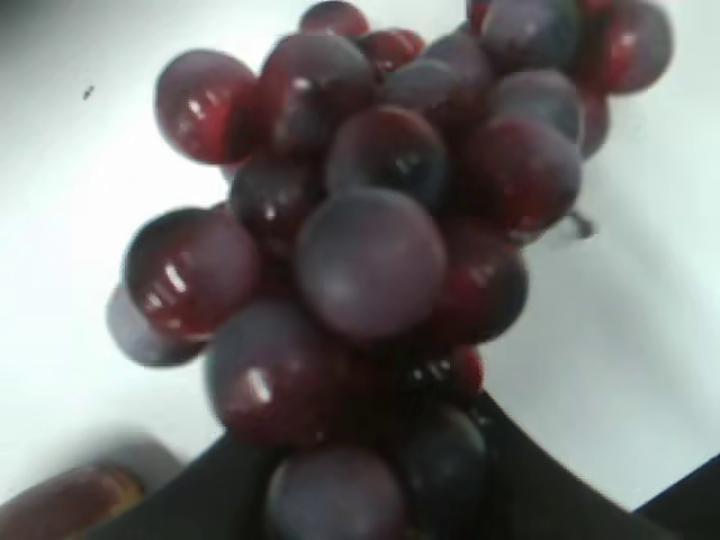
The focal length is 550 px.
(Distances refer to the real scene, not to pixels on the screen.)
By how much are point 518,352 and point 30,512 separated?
0.170m

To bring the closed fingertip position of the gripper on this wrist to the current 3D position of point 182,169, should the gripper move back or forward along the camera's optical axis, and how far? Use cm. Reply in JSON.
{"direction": "forward", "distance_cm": 7.1}

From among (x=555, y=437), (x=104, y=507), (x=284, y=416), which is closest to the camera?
(x=284, y=416)

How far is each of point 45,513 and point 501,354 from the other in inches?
6.25

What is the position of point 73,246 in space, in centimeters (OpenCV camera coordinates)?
(-10.3, -0.2, 19.9)

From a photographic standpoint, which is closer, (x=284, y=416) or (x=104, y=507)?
(x=284, y=416)

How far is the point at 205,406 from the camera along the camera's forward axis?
0.686 ft

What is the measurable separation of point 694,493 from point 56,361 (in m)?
0.242

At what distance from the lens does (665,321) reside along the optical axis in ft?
0.638

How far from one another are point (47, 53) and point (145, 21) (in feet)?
0.116

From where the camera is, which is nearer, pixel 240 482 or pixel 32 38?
pixel 240 482

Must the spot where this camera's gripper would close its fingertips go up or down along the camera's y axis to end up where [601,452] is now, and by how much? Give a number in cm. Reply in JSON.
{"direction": "down", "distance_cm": 4.1}

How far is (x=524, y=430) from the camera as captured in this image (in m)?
0.204

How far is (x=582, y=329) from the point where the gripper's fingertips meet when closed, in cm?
10.7

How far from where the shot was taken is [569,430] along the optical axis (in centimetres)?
20.4

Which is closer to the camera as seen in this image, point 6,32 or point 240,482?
point 240,482

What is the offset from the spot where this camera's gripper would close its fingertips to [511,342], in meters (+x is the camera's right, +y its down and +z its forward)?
(0.051, -0.001, 0.078)

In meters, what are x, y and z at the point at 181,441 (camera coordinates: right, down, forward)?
(-0.069, 0.072, 0.212)

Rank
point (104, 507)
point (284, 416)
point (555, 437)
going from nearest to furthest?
point (284, 416) < point (104, 507) < point (555, 437)

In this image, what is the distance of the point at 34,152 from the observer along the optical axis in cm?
19.2

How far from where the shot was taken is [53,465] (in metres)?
0.217

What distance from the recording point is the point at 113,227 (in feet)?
0.645

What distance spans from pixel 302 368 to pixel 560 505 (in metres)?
0.036

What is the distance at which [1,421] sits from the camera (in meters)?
0.215

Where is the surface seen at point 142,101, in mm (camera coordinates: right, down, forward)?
(-74, -51, 187)

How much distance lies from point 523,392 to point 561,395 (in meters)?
0.014

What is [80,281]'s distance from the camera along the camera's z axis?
201 mm
